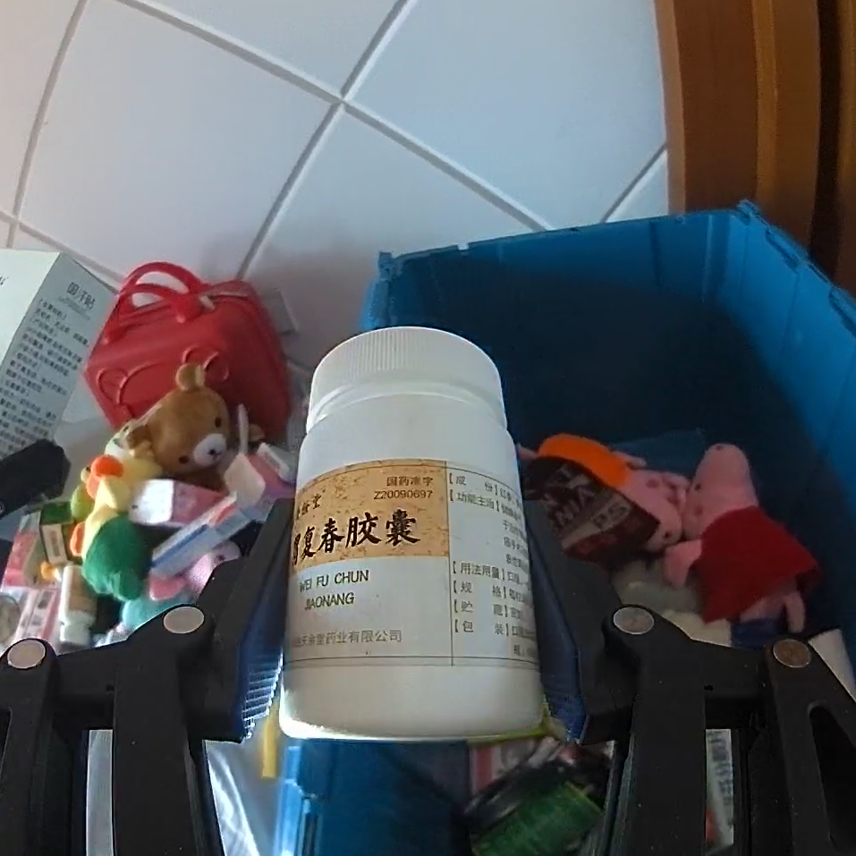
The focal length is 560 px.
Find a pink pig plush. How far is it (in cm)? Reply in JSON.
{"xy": [750, 563], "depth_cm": 38.3}
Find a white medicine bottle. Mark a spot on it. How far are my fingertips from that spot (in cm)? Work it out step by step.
Where the fingertips would meet: at (418, 524), depth ~ 12.9 cm
White medicine bottle: at (408, 588), depth ~ 8.3 cm
Ahead = object depth - fingertip depth = 8.3 - 12.9 = -4.6 cm
Right of the fingertips ~ -0.2 cm
Down from the fingertips ~ -0.2 cm
Total distance = sqrt(ahead**2 + right**2 + down**2) = sqrt((-4.6)**2 + (-0.2)**2 + (-0.2)**2) = 4.6 cm
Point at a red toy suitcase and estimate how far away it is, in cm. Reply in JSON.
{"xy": [159, 326], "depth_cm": 70.4}
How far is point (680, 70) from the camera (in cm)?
53.9
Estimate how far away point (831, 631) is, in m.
0.34
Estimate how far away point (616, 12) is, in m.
0.59
